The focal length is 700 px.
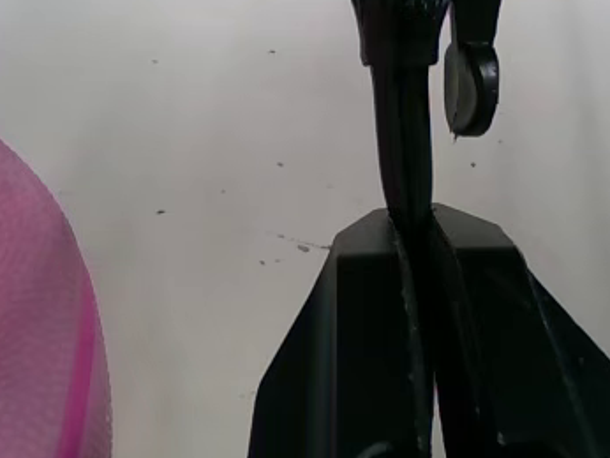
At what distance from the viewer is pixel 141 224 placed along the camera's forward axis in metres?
0.25

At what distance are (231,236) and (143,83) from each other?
0.09 m

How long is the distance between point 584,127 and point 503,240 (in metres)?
0.21

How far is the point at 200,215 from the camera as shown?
0.25 meters

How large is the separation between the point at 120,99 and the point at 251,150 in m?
0.06

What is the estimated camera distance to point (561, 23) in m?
0.30

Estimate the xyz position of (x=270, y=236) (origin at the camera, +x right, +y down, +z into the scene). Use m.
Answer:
(-0.012, 0.002, 0.243)

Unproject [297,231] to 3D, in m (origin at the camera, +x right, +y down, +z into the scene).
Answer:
(-0.003, 0.000, 0.244)

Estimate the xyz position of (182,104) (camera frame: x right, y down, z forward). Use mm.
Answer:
(-49, -50, 279)

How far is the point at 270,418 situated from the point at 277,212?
0.18 metres

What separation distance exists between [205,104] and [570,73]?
155 mm

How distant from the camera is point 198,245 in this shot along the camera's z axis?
242 mm

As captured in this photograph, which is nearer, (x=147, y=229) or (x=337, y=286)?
(x=337, y=286)

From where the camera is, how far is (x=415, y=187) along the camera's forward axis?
9.0cm

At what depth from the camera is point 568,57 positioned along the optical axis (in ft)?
0.96

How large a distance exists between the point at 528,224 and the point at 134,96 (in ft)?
0.53

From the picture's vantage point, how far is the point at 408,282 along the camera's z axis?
0.08 metres

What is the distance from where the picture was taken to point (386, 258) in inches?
3.12

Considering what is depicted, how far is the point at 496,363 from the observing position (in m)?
0.07
